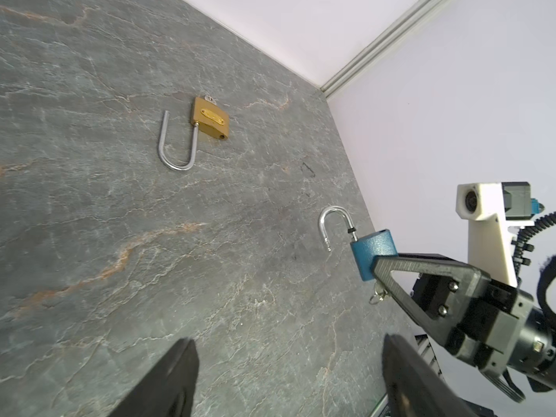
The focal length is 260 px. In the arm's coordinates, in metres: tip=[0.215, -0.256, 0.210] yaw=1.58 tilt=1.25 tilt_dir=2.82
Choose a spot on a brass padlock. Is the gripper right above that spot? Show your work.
Brass padlock: pixel (211, 119)
Spot straight below the gripper: (102, 392)
Error right in the image ≈ 0.021 m
Error up in the image ≈ 0.312 m
Image right, in the arm's axes = (cos(yaw), sin(yaw)) = (cos(1.58), sin(1.58)) = (-0.009, 1.000)
Image up, in the arm's axes = (-sin(yaw), cos(yaw)) = (-1.000, -0.009)
Move = error right · image right + error up · image up = 0.021 · (-0.009, 1.000) + 0.312 · (-1.000, -0.009) = (-0.312, 0.018) m
Goal = tip + move = (0.215, -0.256) + (-0.312, 0.018) = (-0.097, -0.238) m
Distance to move = √((-0.312)² + 0.018²) = 0.313 m
Lined up (within 0.02 m)? 0.313 ≥ 0.02, so no
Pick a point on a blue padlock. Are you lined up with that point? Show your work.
Blue padlock: pixel (376, 245)
Spot straight below the gripper: (102, 392)
Error right in the image ≈ 0.133 m
Error up in the image ≈ 0.099 m
Image right, in the arm's axes = (cos(yaw), sin(yaw)) = (cos(1.58), sin(1.58)) = (-0.009, 1.000)
Image up, in the arm's axes = (-sin(yaw), cos(yaw)) = (-1.000, -0.009)
Move = error right · image right + error up · image up = 0.133 · (-0.009, 1.000) + 0.099 · (-1.000, -0.009) = (-0.100, 0.132) m
Goal = tip + move = (0.215, -0.256) + (-0.100, 0.132) = (0.115, -0.124) m
Distance to move = √((-0.100)² + 0.132²) = 0.166 m
Lined up (within 0.02 m)? 0.166 ≥ 0.02, so no
